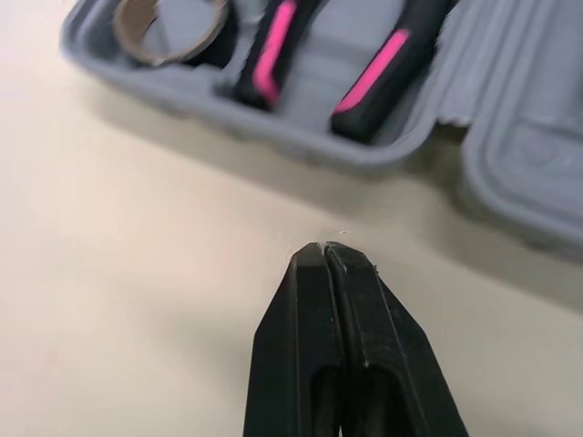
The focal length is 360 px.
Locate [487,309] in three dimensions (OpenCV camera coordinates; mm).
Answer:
(51, 24, 93)

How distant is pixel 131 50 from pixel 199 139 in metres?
0.035

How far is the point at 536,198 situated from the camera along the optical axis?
0.075m

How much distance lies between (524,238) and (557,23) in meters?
0.063

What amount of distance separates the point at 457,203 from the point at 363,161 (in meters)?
0.035

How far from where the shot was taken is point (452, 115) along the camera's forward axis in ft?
0.279

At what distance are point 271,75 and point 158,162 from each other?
5.0 centimetres

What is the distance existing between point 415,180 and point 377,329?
5.6 cm

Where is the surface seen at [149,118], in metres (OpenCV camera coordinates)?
(-0.051, -0.036, 0.126)

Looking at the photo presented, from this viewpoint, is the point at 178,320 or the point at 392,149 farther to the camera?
the point at 178,320

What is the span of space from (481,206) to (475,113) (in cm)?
2.2

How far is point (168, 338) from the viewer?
10.6cm

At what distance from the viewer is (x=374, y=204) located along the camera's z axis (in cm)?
10.5

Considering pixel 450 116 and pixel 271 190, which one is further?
pixel 271 190

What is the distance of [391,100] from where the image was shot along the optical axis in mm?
95

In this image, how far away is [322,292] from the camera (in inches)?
2.78

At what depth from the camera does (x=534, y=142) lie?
0.314 feet

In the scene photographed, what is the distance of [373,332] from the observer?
0.199 feet

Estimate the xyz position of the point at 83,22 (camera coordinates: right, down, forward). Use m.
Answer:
(-0.069, -0.065, 0.115)

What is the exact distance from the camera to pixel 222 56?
0.380 feet

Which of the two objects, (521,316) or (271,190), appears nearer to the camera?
(521,316)
